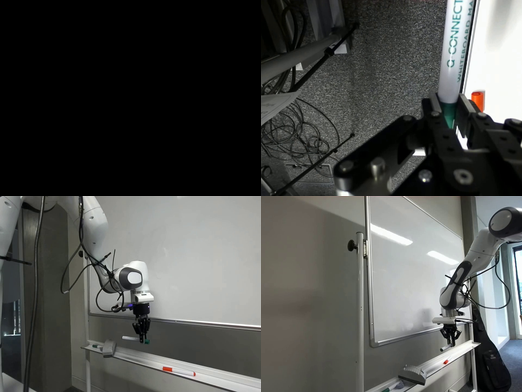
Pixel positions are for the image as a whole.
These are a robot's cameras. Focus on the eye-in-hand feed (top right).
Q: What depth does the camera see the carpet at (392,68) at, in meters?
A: 0.993 m
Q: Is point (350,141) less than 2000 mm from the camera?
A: yes
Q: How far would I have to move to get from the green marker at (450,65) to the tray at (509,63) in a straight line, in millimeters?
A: 191 mm
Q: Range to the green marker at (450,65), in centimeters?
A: 14.6 cm
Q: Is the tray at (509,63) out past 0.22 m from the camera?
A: yes
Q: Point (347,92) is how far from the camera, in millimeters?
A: 1084 mm
